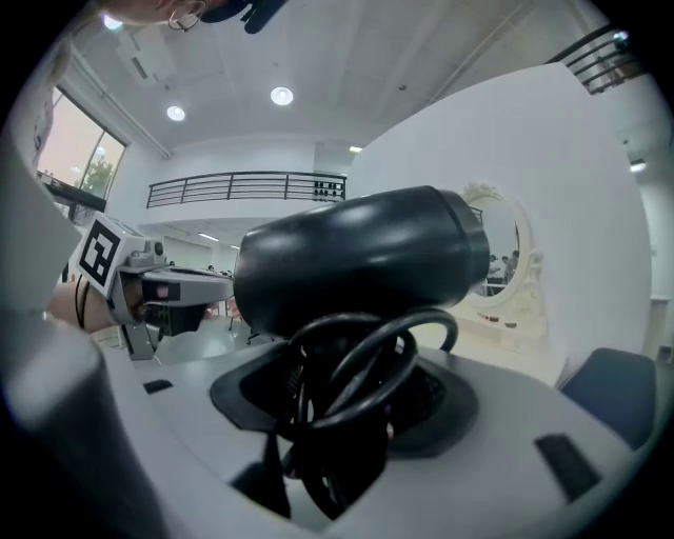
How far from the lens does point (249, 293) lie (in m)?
0.087

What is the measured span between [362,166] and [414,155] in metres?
1.548

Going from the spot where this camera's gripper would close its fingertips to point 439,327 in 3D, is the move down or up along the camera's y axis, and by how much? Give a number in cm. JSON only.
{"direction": "down", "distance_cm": 29.5}

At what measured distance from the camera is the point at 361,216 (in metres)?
0.086

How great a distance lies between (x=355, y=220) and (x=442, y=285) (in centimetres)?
6.1

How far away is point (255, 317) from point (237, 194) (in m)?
4.244

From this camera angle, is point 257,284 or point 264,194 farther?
point 264,194

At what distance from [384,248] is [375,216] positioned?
2.0 cm

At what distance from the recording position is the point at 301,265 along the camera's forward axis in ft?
0.276

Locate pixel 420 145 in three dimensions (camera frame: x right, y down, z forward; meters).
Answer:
(0.706, -1.041, 1.102)

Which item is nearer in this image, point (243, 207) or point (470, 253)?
point (470, 253)

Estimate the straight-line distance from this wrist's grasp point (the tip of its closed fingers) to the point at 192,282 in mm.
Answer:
161

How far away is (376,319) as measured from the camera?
0.263ft

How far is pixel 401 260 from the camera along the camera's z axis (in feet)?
0.256

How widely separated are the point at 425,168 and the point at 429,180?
12.0 cm

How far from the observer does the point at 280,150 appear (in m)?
3.520

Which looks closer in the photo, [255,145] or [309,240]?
[309,240]

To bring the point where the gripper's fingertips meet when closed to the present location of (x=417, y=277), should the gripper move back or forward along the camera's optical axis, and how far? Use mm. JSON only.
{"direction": "back", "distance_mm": 28}

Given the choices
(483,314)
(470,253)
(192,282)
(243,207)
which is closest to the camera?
(470,253)

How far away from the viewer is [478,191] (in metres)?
0.646

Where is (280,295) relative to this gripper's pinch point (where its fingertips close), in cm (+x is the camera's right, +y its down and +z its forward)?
(-2.6, -3.6, -2.0)

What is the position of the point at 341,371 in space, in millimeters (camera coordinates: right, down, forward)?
(1, 58, 78)

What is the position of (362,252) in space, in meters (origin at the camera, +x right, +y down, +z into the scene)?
(0.012, -0.007, 0.081)

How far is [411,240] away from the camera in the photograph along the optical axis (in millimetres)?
78

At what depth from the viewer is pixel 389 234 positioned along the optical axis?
8.1cm

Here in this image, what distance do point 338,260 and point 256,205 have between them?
12.633 feet

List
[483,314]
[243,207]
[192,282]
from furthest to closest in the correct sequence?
[243,207], [483,314], [192,282]
